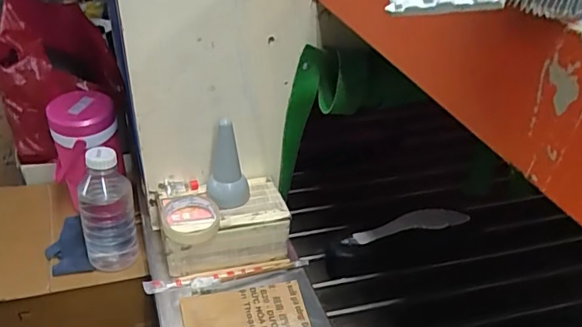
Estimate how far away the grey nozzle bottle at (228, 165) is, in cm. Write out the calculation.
Edges: (217, 122), (241, 207)
Real span ≈ 13.2 cm
Apparent span = √((241 − 217)² + (207 − 122)²) = 88 px
Focal length ≈ 500 px
Depth = focal length × real span / apparent span = 500 × 13.2 / 88 = 75.0 cm
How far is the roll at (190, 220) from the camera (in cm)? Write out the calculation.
Edges: (161, 220), (219, 220)
Real span ≈ 8.7 cm
Apparent span = 219 − 161 = 58 px
Depth = focal length × real span / apparent span = 500 × 8.7 / 58 = 75.0 cm
